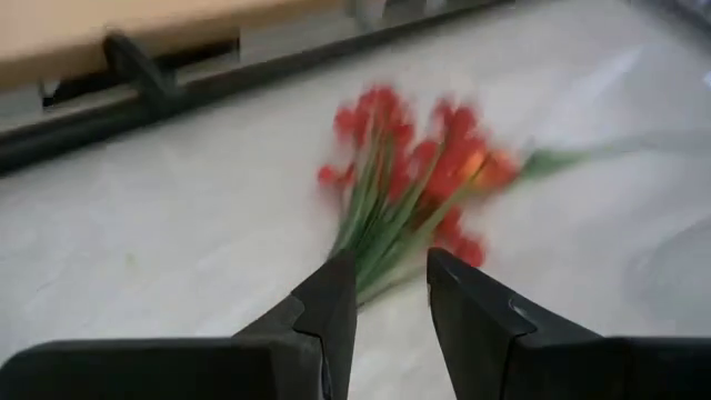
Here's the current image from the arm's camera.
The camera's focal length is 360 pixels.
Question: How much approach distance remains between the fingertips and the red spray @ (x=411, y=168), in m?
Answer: 0.174

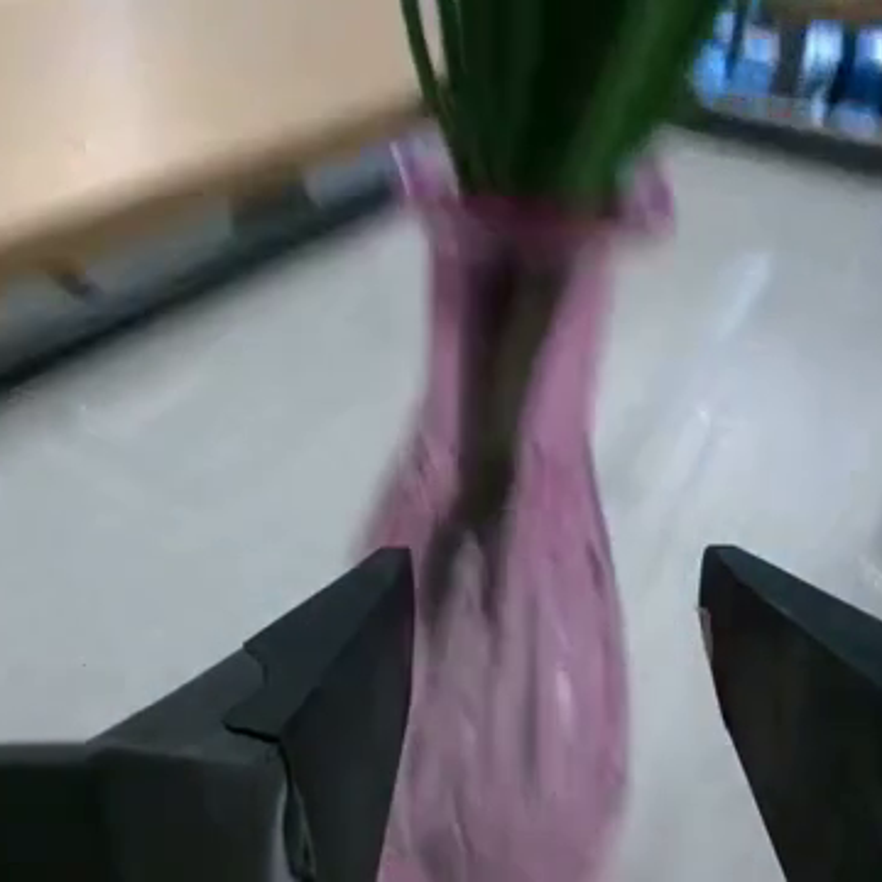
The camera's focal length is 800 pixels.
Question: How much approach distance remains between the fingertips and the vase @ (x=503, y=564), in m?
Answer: 0.019

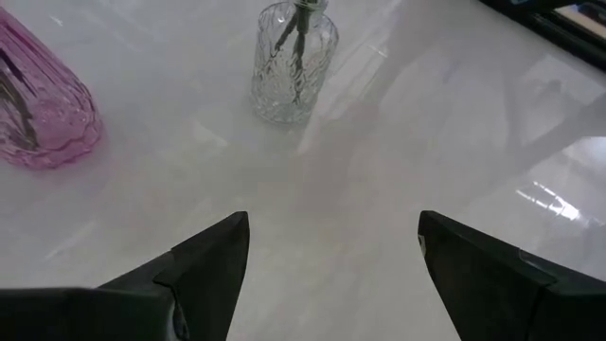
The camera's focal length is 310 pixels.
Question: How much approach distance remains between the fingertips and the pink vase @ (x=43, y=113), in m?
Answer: 0.104

